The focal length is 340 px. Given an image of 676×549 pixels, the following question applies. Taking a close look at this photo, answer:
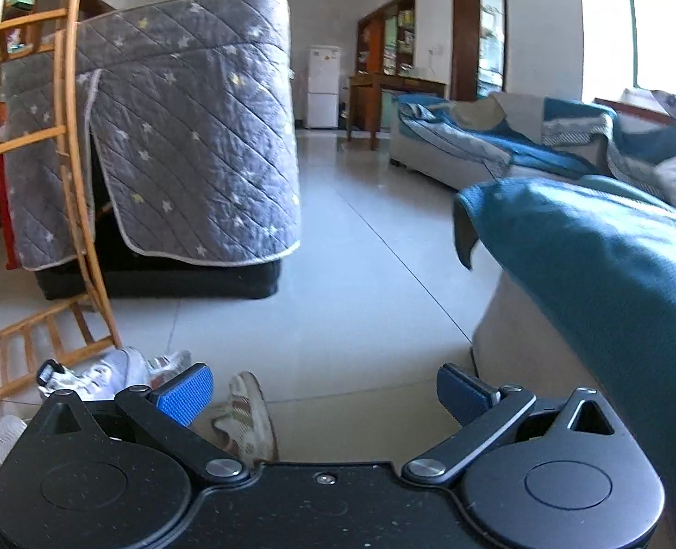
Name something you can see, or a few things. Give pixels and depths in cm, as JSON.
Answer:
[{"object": "wooden rack", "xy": [80, 197], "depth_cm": 38.4}, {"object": "quilt-covered table", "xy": [178, 151], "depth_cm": 54.0}]

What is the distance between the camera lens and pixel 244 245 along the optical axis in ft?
1.978

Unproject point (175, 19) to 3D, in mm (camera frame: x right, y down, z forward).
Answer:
(-273, -442, 426)

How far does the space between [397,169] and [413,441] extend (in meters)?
1.922

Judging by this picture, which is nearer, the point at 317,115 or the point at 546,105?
the point at 546,105

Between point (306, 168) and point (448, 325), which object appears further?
point (306, 168)

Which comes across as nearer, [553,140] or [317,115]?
[553,140]

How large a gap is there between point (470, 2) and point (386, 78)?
3.859ft

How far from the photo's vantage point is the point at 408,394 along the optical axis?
0.504 m

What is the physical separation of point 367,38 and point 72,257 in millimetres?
4927

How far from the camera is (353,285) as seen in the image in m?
0.791

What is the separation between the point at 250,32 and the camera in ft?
1.534

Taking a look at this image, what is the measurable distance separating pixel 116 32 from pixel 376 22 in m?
4.701

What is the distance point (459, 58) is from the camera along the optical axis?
2.485 meters

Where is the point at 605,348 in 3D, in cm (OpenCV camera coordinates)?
(20.4, 5.4, 20.0)

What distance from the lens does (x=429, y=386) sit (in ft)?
1.701

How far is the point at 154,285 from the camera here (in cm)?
66.4

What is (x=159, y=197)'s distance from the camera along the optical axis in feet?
1.910
